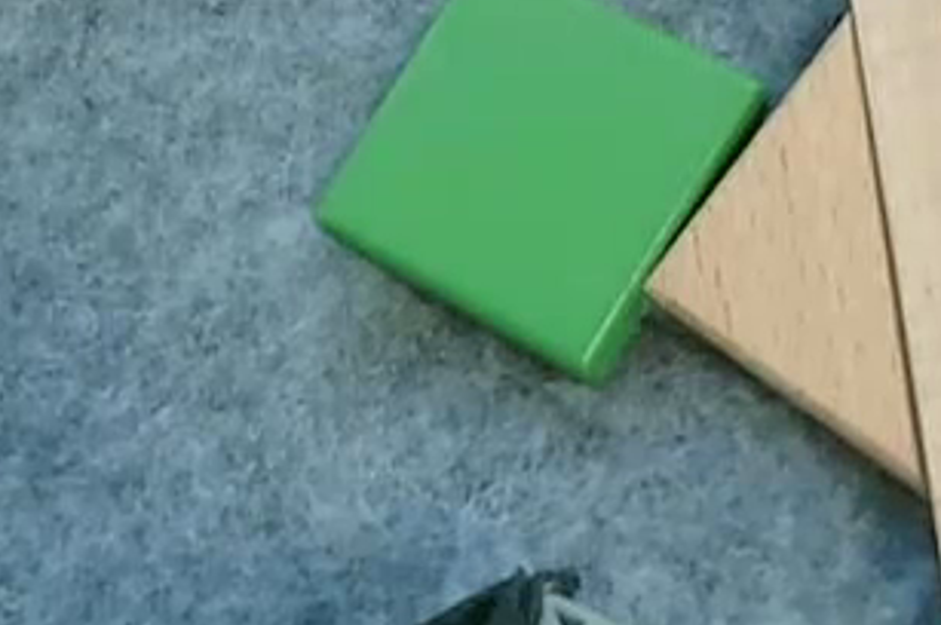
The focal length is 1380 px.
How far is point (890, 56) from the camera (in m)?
0.14
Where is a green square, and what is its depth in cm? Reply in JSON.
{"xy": [537, 160], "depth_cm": 14.5}
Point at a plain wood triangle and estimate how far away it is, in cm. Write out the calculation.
Position in the image: (798, 258)
Opposite edges: (647, 290), (887, 253)
Size in the image = sqrt((887 - 647)**2 + (290 - 253)**2) = 243 px
Real size ~ 2.4 cm
Distance from the camera = focal length * real size / size in the image = 1380 * 2.4 / 243 = 13.6 cm
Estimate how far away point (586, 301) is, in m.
0.14
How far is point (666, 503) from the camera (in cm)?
14.7
